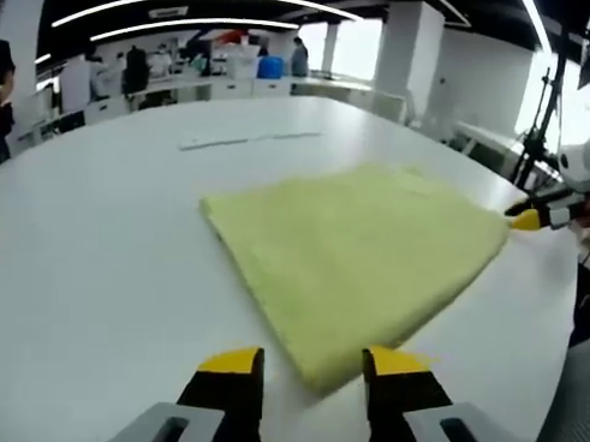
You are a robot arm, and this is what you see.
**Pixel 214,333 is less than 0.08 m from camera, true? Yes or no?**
no

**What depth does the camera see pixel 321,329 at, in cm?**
15.1

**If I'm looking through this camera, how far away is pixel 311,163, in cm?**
38.4

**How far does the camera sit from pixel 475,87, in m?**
3.059

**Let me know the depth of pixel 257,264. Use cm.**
19.2

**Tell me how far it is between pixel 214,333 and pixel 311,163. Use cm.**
29.6

